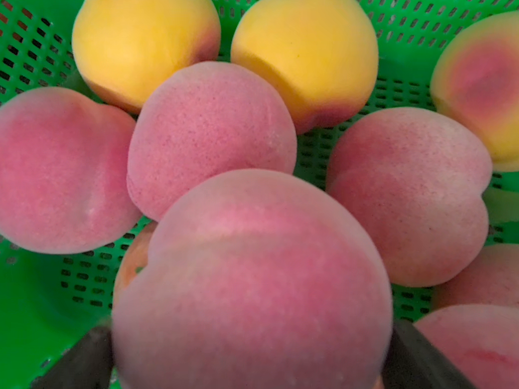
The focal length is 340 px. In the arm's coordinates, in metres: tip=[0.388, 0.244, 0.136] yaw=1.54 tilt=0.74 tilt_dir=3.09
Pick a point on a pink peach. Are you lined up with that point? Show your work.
Pink peach: at (250, 293)
Going straight down, the gripper lands at: (252, 340)
Error right in the image ≈ -0.001 m
Error up in the image ≈ 0.014 m
Image right, in the arm's axes = (cos(yaw), sin(yaw)) = (cos(1.54), sin(1.54)) = (0.031, 1.000)
Image up, in the arm's axes = (-sin(yaw), cos(yaw)) = (-1.000, 0.031)
Move = error right · image right + error up · image up = -0.001 · (0.031, 1.000) + 0.014 · (-1.000, 0.031) = (-0.014, -0.001) m
Goal = tip + move = (0.388, 0.244) + (-0.014, -0.001) = (0.374, 0.243) m
Distance to move = √((-0.014)² + (-0.001)²) = 0.014 m
Lined up (within 0.02 m)? 0.014 < 0.02, so yes
